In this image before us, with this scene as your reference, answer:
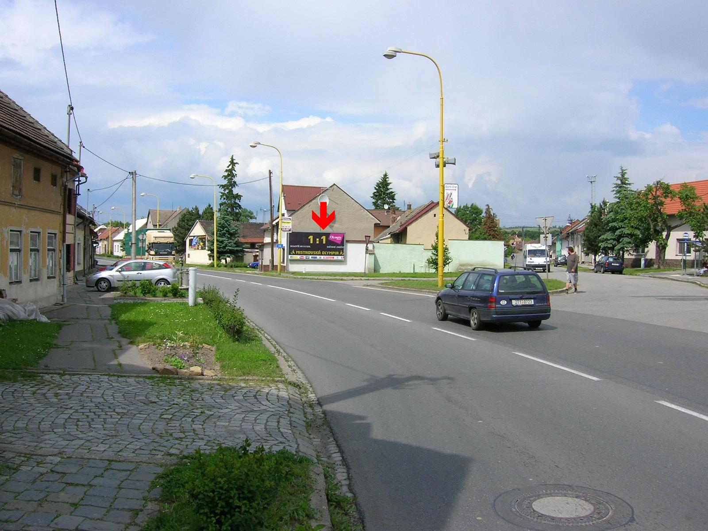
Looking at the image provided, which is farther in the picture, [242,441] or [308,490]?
[242,441]

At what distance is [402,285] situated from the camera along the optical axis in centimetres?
3164

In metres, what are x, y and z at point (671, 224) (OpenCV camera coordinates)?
(29.41, -3.79, 57.31)

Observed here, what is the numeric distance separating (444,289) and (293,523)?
13.7 metres

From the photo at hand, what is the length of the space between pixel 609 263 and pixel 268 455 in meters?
50.9

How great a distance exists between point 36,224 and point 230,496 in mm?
16795

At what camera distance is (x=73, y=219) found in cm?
3028

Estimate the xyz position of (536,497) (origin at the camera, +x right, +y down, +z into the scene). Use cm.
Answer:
(142, 180, 482)

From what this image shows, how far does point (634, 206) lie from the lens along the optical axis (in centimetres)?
5178

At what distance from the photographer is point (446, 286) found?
58.2ft

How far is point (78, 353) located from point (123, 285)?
520 inches

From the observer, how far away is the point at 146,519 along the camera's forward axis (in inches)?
161

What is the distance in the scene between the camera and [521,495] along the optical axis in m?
4.86

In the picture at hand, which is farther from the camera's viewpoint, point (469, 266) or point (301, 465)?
point (469, 266)

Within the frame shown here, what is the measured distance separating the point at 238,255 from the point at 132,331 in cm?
5791

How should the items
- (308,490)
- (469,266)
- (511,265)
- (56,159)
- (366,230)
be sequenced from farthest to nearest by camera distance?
1. (366,230)
2. (469,266)
3. (511,265)
4. (56,159)
5. (308,490)

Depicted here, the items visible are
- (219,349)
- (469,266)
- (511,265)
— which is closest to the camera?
(219,349)

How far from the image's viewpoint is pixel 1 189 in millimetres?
15773

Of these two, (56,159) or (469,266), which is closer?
(56,159)

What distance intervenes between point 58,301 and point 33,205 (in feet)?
12.5

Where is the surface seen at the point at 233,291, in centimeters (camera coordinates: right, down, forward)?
(-552, 119, 2834)

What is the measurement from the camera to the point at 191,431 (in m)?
6.25

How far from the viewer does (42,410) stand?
6785 millimetres
